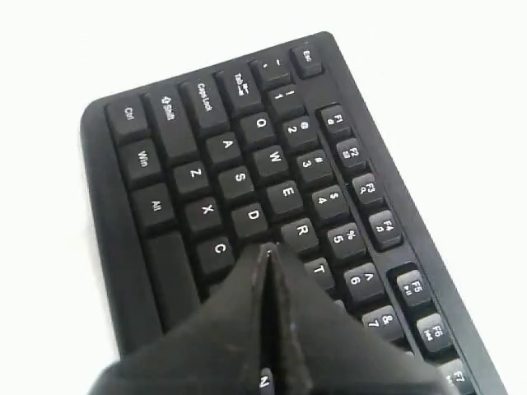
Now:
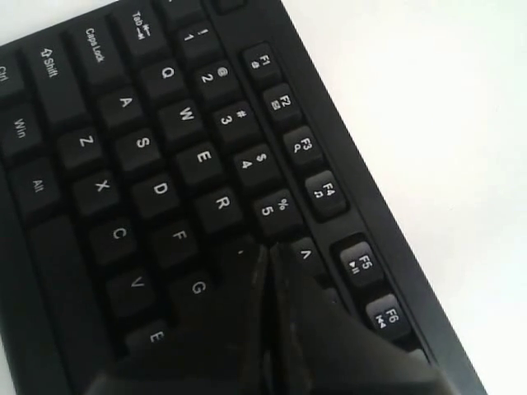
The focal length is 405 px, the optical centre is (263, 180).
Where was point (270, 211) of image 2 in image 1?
[340, 239]
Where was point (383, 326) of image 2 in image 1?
[430, 339]
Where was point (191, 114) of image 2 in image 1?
[279, 157]
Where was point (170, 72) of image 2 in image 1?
[263, 122]
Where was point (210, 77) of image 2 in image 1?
[294, 129]
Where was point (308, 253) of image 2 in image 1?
[371, 275]
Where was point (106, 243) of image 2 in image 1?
[210, 256]
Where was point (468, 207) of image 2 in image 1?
[495, 249]
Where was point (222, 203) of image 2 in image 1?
[302, 230]
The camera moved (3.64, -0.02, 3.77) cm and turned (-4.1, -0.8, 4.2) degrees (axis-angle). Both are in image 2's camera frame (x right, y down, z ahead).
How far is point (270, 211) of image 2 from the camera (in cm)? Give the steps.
In image 1: (340, 239)
Lens distortion: small
With the camera's turn undone = (340, 239) rotated by (4.1, 0.8, -4.2) degrees = (348, 204)
Parallax in x = 348 - 270 = 78 px
Pixels from centre = 348 - 263 = 85 px
Depth = (focal length × move right - pixels from centre × move ahead) / parallax = (405 × 3.64 - 85 × 3.77) / 78 = (1474.2 - 320.45) / 78 = 1153.75 / 78 = 14.8 cm
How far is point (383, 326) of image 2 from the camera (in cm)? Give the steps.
In image 1: (430, 339)
Lens distortion: small
With the camera's turn undone = (430, 339) rotated by (4.1, 0.8, -4.2) degrees = (443, 295)
Parallax in x = 443 - 383 = 60 px
Pixels from centre = 443 - 263 = 180 px
Depth = (focal length × move right - pixels from centre × move ahead) / parallax = (405 × 3.64 - 180 × 3.77) / 60 = (1474.2 - 678.6) / 60 = 795.6 / 60 = 13.3 cm
